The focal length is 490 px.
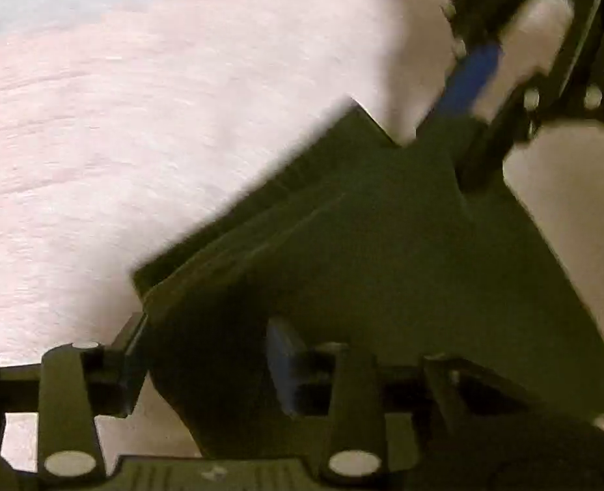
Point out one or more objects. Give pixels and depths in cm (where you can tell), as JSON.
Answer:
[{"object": "big bed", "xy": [30, 120], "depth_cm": 25.3}, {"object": "dark pants", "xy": [356, 264]}]

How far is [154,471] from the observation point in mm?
63

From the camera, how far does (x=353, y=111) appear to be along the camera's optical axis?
1.016 ft

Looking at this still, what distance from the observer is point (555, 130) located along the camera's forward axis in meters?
0.367

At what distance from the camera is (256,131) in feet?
0.959

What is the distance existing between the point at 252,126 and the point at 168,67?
0.212ft

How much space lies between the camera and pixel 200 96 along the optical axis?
0.284 metres

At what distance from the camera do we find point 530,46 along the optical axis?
0.368m

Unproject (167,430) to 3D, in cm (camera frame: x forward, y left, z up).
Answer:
(26.3, 7.5, -10.9)

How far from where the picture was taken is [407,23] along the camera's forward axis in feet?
1.090

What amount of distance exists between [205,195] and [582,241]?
0.310 m

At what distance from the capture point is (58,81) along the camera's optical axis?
0.850 feet

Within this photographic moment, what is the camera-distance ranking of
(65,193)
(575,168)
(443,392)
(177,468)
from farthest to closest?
(575,168), (65,193), (443,392), (177,468)

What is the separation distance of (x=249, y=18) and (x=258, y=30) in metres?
0.011

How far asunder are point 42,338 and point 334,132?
0.218 metres

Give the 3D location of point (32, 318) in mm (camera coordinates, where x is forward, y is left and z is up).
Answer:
(247, 153, -44)

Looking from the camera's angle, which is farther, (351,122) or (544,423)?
(351,122)

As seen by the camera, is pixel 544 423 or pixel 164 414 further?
pixel 164 414
